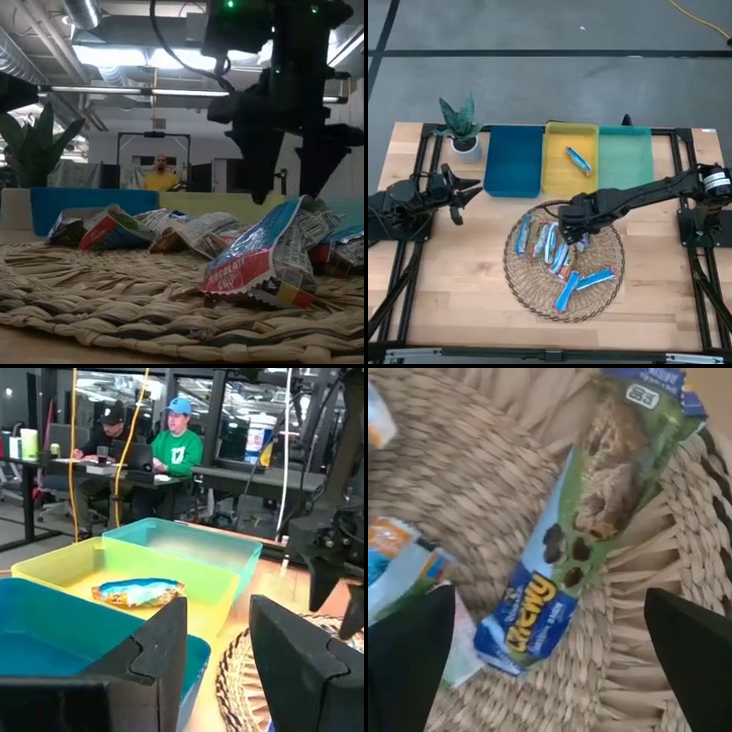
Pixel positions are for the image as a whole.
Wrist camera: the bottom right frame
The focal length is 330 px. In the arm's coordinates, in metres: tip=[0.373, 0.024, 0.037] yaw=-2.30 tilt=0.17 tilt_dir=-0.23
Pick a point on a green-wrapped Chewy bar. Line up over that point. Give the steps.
Green-wrapped Chewy bar: at (589, 534)
Where the gripper would land: (553, 585)
Error right in the image ≈ 0.013 m
Error up in the image ≈ 0.020 m
Image right, in the arm's axes = (cos(yaw), sin(yaw)) = (cos(-2.30), sin(-2.30)) = (-0.666, -0.746)
Image up, in the arm's axes = (-sin(yaw), cos(yaw)) = (0.746, -0.666)
Move = error right × image right + error up × image up = 0.013 × (-0.666, -0.746) + 0.020 × (0.746, -0.666) = (0.006, -0.023) m
Goal = tip + move = (0.373, 0.024) + (0.006, -0.023) = (0.379, 0.001) m
Distance to move = √(0.006² + (-0.023)²) = 0.024 m
Lined up before moving (within 0.02 m)? 0.024 ≥ 0.02, so no
